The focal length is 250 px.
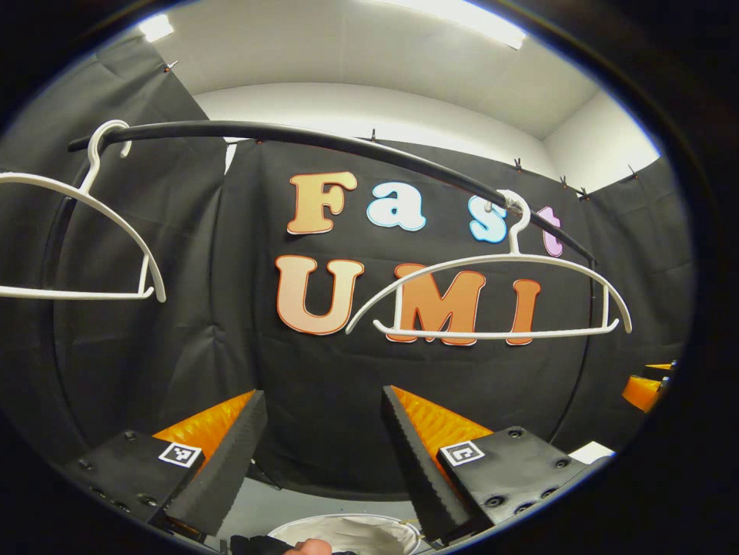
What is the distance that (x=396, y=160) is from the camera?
20.4 cm

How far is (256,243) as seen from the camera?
0.893m

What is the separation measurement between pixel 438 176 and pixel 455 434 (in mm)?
247

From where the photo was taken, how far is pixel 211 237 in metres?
0.867

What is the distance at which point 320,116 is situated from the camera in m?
1.162

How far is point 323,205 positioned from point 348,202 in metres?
0.098

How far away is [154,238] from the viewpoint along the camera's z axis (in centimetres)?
54.5

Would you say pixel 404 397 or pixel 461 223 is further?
pixel 461 223

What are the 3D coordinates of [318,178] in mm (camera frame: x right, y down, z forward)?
(-201, -479, 953)

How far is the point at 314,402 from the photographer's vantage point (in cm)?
77.6

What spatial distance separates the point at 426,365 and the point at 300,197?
0.864 metres

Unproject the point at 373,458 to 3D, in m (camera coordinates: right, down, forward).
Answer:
(0.065, 0.842, 0.762)

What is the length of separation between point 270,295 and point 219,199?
0.578 m

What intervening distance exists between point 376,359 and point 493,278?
0.533 meters

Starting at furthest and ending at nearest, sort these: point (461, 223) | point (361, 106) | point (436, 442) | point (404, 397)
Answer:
point (361, 106) > point (461, 223) > point (404, 397) > point (436, 442)

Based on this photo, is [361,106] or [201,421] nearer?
[201,421]

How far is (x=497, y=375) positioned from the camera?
77.7cm

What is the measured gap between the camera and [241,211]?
35.54 inches

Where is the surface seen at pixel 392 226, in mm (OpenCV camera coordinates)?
(89, -216, 903)

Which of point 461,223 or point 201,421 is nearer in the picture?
point 201,421

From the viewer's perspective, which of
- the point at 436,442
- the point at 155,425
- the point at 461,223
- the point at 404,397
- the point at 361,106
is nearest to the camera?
the point at 436,442

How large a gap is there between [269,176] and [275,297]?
2.028 ft

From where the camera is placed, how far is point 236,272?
0.866 metres
